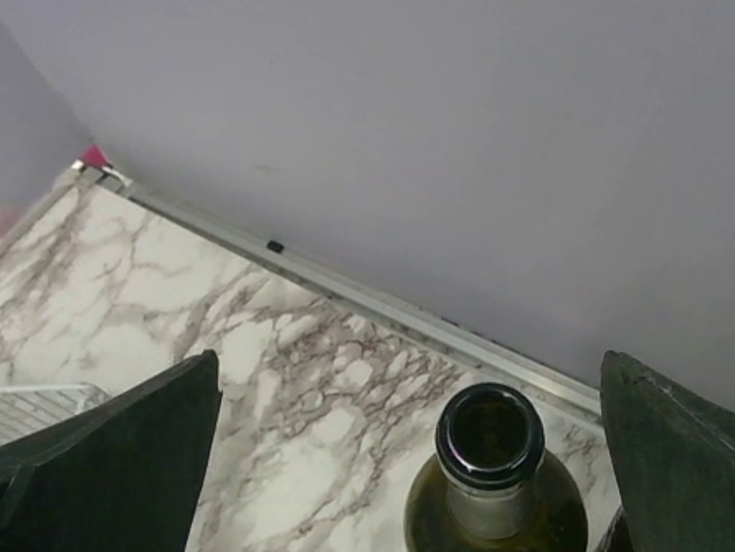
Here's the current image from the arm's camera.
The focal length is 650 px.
What is the distance between the camera and the surface at 616,321?
a: 0.629 meters b: 0.949 meters c: 0.417 meters d: 0.277 meters
Answer: c
How far does the surface at 412,152 lie from the point of view of this shot?
a: 0.746 meters b: 1.391 meters c: 2.593 meters d: 0.400 meters
Answer: d
From the viewpoint of this shot, is the surface at 96,180 under 1.1 meters away?
a: Yes b: No
Answer: a
What distance separates the surface at 412,152 from the surface at 616,321?
a: 0.175 meters b: 0.084 meters c: 0.366 meters d: 0.040 meters
Answer: a
